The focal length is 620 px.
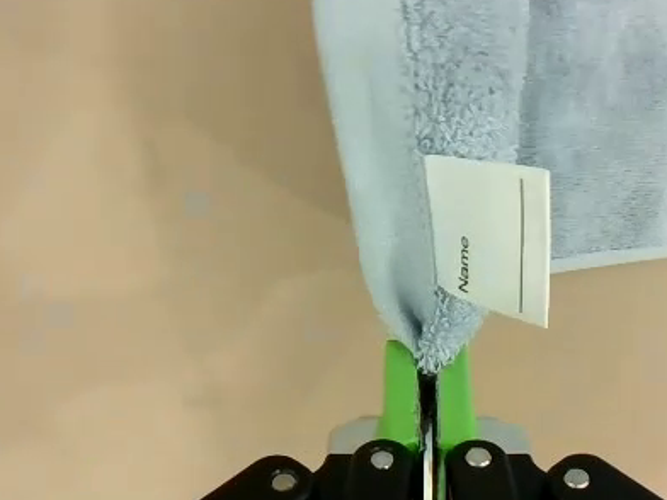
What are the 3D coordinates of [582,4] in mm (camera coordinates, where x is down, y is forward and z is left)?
(-94, 209, -93)

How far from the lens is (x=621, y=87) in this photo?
0.728 feet

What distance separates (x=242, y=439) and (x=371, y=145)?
19.0 centimetres

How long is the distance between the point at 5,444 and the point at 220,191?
0.193m

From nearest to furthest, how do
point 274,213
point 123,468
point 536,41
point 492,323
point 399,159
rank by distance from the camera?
1. point 399,159
2. point 536,41
3. point 274,213
4. point 492,323
5. point 123,468

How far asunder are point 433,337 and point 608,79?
14.4 cm

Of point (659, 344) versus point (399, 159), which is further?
point (659, 344)

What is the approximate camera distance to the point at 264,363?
0.892 feet

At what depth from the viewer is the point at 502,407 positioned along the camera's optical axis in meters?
0.285

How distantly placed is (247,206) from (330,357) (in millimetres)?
78

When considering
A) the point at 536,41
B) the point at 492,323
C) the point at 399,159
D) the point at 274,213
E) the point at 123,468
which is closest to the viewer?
the point at 399,159

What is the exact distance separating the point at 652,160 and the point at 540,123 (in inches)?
2.18

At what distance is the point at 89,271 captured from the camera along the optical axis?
0.253 m

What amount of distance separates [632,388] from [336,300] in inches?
6.30

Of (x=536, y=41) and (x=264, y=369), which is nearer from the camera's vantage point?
(x=536, y=41)

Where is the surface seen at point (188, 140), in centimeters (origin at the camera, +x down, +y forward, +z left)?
(-4.2, 23.3, 5.7)

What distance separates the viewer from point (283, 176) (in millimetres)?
239

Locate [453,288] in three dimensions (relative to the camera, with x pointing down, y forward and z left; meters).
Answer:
(0.009, 0.143, -0.028)

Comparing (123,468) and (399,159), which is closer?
(399,159)

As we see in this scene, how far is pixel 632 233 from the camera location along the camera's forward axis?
24.8cm

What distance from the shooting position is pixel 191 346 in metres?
0.268

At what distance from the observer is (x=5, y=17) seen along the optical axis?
0.691ft

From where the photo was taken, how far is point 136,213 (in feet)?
0.799
